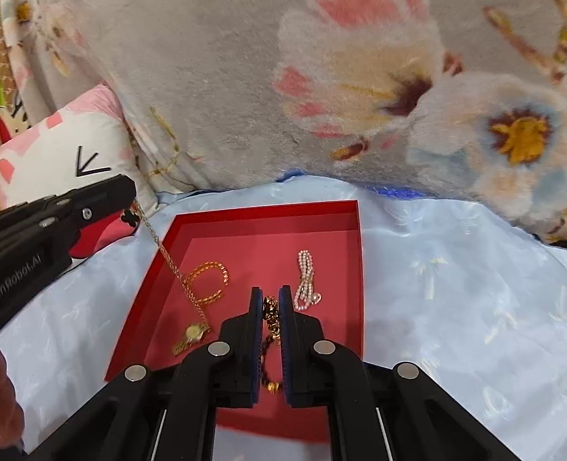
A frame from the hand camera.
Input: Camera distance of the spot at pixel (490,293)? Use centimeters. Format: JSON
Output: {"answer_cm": 20.3}
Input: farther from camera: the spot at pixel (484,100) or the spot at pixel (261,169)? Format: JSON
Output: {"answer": "spot at pixel (261,169)"}
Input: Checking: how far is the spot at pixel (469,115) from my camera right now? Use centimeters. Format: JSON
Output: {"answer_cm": 18.7}
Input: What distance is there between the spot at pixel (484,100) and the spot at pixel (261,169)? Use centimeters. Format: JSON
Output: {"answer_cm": 31.1}
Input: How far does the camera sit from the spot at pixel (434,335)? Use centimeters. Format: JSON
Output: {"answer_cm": 21.3}
